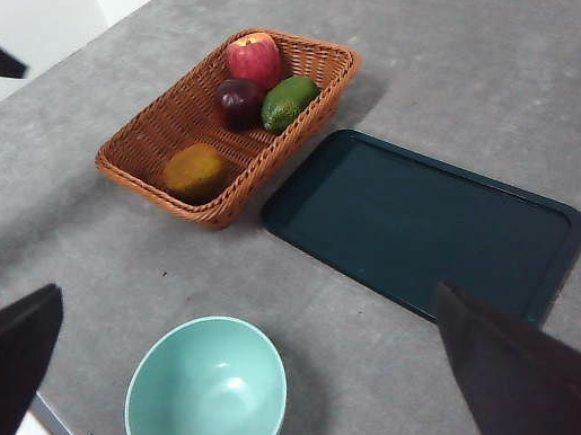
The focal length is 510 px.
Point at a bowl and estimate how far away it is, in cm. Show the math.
Position in the image: (207, 387)
Endpoints: (130, 382), (287, 382)
Apparent size = 287 - 130 = 157 px
Real size ≈ 12.0 cm
Depth = focal length * real size / apparent size = 510 * 12.0 / 157 = 39.0 cm
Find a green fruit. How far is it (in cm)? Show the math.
Position in the image: (287, 103)
Endpoints: (263, 124), (310, 77)
Apparent size = sqrt((310 - 263)^2 + (124 - 77)^2) = 66 px
Real size ≈ 7.6 cm
Depth = focal length * real size / apparent size = 510 * 7.6 / 66 = 58.7 cm
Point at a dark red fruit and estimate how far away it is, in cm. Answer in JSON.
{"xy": [239, 99], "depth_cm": 58.2}
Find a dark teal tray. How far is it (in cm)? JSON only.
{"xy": [420, 224], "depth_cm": 48.5}
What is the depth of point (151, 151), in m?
0.613
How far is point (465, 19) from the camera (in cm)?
69.3
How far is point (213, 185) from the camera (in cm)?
53.9
